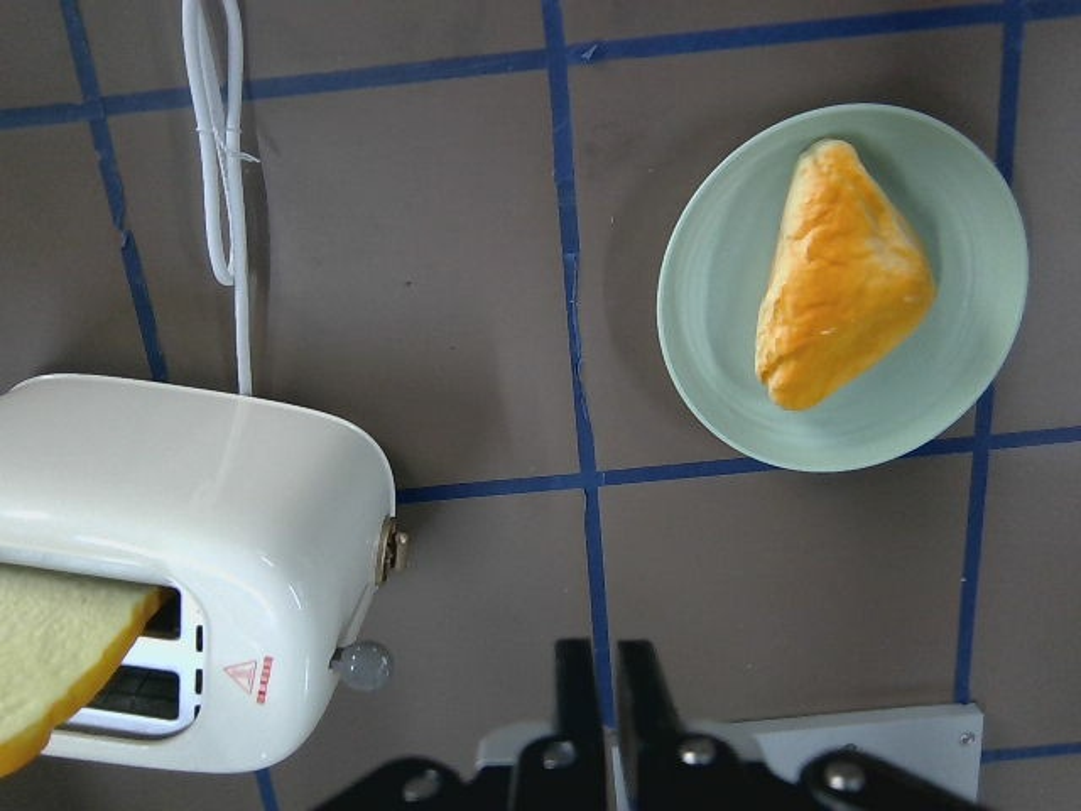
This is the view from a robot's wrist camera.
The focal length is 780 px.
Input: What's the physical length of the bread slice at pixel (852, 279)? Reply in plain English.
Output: around 4.5 inches
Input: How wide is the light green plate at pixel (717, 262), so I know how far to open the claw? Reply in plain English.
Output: roughly 7.8 inches
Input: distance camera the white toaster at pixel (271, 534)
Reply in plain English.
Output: 13.2 inches or so.
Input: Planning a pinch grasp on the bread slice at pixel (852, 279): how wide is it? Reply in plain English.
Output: I'd put it at 3.2 inches.
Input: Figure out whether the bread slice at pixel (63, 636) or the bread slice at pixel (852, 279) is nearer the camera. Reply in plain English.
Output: That would be the bread slice at pixel (63, 636).
